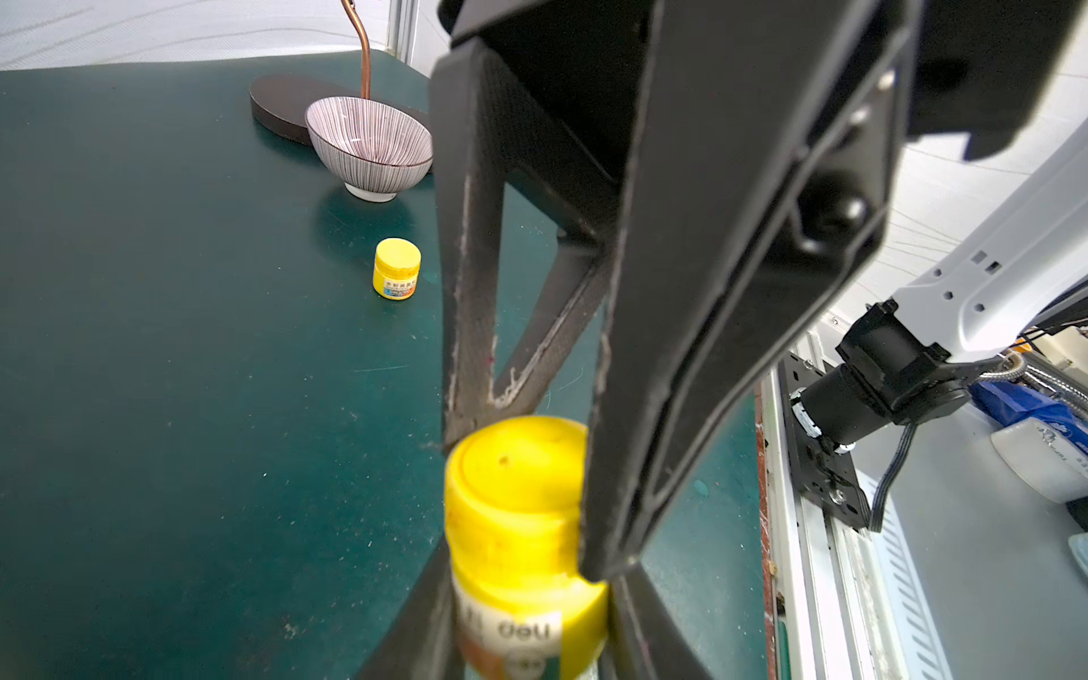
Input: Tell me how long the yellow paint jar at 398,258 is, end to end. (Unit: m) Roughly is fine.
Output: 0.04 metres.
Input: Estimate the yellow paint jar at 398,258's real width, not how big it looks in the image. (Unit: m) Roughly is fine.
Output: 0.03 metres.
Input: Give your best guess for how wide the striped bowl is. (Unit: m) Roughly is fine.
Output: 0.11 metres.
